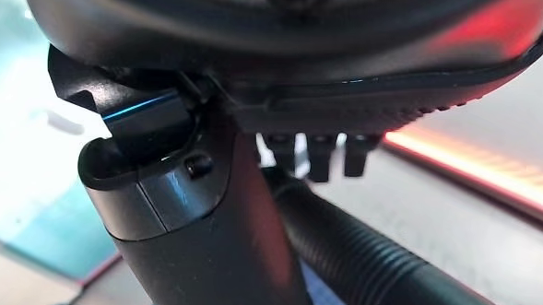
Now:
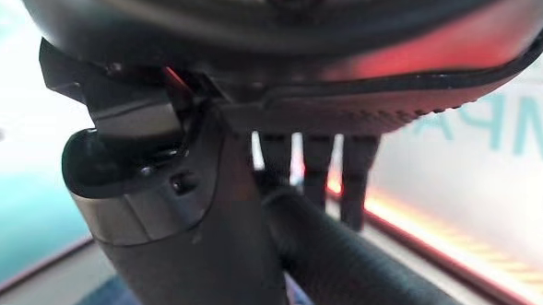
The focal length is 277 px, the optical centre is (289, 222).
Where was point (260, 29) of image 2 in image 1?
on the gripper
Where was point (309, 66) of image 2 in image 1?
on the gripper
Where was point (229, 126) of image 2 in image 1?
on the gripper
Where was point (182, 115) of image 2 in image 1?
on the gripper
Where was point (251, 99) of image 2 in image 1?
on the gripper
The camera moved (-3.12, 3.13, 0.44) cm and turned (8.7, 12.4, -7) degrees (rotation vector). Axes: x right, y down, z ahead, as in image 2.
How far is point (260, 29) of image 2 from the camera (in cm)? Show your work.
In image 1: it moves with the camera, so can't triangulate
Estimated depth ≈ 4.4 cm
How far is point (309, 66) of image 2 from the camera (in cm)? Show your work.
In image 1: it moves with the camera, so can't triangulate
Estimated depth ≈ 5.0 cm
